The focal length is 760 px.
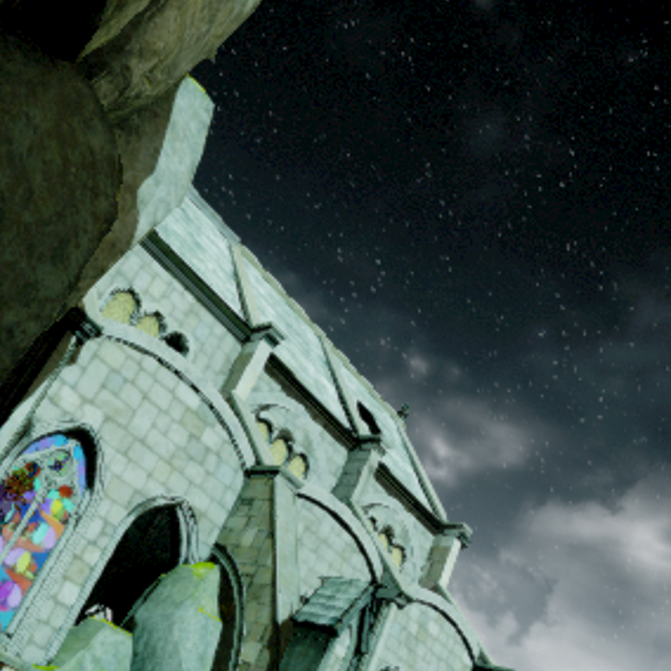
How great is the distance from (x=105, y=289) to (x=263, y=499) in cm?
716

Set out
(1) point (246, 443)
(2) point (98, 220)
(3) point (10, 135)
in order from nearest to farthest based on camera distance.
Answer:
(3) point (10, 135), (2) point (98, 220), (1) point (246, 443)

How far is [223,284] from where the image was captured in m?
24.6

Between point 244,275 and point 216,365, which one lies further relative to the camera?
point 244,275

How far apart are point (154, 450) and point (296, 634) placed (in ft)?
17.4

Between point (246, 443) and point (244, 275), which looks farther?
point (244, 275)

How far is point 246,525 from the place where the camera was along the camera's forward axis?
1672 centimetres

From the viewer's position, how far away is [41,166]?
781 cm

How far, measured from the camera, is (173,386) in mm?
16849

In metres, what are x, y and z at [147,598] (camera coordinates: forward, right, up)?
(15.49, -4.09, -5.74)

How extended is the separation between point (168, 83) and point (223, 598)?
10.4 meters

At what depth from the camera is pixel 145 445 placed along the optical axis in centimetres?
1609

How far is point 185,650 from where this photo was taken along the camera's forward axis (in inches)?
564

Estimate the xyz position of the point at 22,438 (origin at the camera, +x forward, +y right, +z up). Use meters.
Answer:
(14.02, -6.06, -2.01)

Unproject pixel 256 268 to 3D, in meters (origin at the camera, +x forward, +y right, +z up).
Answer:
(30.15, -3.20, 2.45)

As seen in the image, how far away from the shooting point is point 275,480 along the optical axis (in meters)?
17.1

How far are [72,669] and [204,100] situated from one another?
35.5 feet

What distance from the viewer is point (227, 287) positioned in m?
24.9

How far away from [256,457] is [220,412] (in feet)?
5.11

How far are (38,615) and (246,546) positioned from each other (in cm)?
461

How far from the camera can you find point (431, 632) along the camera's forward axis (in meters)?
22.6

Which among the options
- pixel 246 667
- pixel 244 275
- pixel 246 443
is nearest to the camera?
pixel 246 667

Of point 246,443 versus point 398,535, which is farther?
point 398,535
